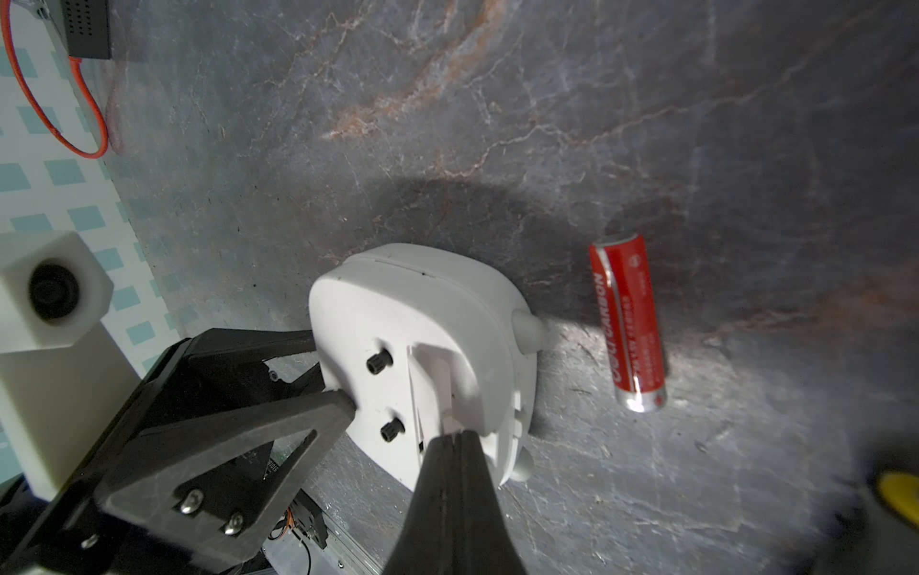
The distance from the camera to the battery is 8.7 cm.
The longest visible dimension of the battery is 4.8 cm.
